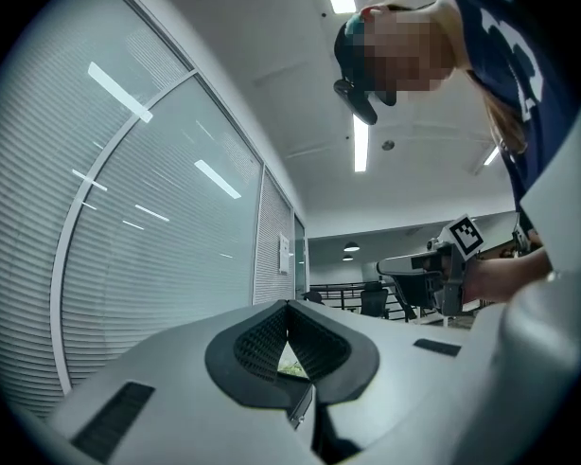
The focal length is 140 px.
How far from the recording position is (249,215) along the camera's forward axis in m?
1.139

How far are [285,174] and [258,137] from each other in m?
0.856

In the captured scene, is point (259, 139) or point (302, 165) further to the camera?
point (302, 165)

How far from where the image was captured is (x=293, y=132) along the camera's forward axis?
7.457 ft

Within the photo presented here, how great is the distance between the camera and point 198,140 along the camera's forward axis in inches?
26.03

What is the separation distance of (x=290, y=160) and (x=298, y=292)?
7.965 ft

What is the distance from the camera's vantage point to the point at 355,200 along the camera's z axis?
10.662 ft

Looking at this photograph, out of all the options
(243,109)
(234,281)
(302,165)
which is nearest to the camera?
(234,281)

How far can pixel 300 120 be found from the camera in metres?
2.073

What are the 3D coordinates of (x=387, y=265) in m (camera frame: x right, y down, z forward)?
(0.162, 0.055, 0.210)

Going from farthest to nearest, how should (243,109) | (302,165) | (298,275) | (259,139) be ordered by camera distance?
(302,165) → (298,275) → (259,139) → (243,109)

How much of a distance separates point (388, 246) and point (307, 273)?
4.841 metres

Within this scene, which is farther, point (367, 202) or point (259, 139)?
point (367, 202)

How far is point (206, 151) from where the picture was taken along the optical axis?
2.398 ft

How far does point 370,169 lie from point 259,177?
118.84 inches

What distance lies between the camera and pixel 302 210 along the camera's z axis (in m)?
3.052

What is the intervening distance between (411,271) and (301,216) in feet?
9.162

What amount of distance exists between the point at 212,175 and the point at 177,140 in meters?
0.287

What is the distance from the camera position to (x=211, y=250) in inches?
28.67

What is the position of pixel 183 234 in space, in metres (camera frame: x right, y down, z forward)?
(-0.500, 0.008, 0.571)

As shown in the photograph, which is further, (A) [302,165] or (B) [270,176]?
(A) [302,165]

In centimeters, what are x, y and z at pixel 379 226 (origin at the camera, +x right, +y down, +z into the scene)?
(199.0, -12.9, 289.8)

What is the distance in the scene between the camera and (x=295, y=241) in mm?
2408
